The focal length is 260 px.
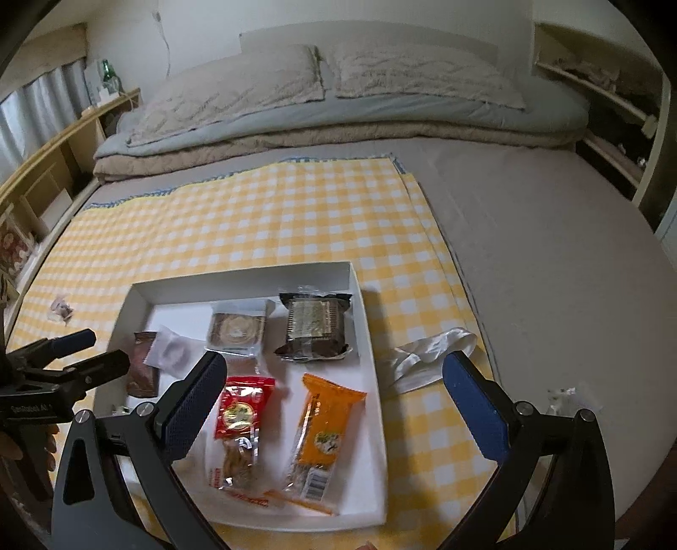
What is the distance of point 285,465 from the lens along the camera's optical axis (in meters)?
0.19

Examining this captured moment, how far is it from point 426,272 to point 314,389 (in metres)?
0.21

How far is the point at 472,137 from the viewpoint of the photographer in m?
0.64

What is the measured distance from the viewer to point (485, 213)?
424 mm

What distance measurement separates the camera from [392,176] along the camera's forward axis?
0.48m

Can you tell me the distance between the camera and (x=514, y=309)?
0.29 meters

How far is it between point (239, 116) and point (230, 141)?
0.08 m

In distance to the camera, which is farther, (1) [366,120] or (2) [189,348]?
(1) [366,120]

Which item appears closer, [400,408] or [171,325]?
[400,408]

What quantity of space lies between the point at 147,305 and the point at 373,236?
0.36 meters

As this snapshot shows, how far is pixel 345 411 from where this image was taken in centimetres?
20.9

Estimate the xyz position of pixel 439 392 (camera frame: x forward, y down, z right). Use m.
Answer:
(0.224, 0.114, 0.106)

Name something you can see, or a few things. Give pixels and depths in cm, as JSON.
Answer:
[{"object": "crumpled white wrapper", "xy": [431, 350], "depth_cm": 24.6}, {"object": "dark foil packet", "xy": [315, 328], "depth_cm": 25.7}, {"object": "orange packet", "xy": [326, 427], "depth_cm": 19.6}, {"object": "shallow white box", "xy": [245, 283], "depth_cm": 30.8}, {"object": "red packet", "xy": [241, 412], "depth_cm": 20.7}]

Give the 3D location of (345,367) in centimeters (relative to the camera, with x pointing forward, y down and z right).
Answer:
(26.0, 9.4, 1.3)

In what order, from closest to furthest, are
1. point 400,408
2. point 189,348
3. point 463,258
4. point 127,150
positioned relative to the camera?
1. point 400,408
2. point 189,348
3. point 463,258
4. point 127,150

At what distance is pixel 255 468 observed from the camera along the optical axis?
18.0 cm

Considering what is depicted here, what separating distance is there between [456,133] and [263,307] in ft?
2.45

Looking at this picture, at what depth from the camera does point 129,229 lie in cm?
46.8
